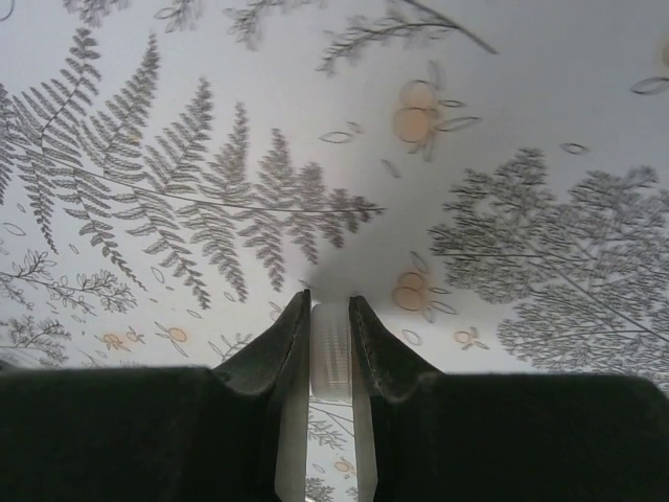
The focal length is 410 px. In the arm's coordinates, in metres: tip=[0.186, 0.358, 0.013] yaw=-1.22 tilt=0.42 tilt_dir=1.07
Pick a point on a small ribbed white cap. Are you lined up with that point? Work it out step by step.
Small ribbed white cap: at (332, 350)
Where the gripper would land: (331, 302)
Error right in the image ~ 0.004 m
Error up in the image ~ -0.011 m
Image right, in the arm's axes = (cos(yaw), sin(yaw)) = (cos(-1.22), sin(-1.22)) = (0.344, -0.939)
Image up, in the arm's axes = (-sin(yaw), cos(yaw)) = (0.939, 0.344)
Move = error right * image right + error up * image up = 0.004 * (0.344, -0.939) + (-0.011) * (0.939, 0.344) = (-0.009, -0.008) m
New position = tip + move = (0.186, 0.358) + (-0.009, -0.008) = (0.177, 0.350) m
Length of the move = sqrt((-0.009)**2 + (-0.008)**2) = 0.012 m
Lined up (within 0.02 m)? 0.012 < 0.02, so yes
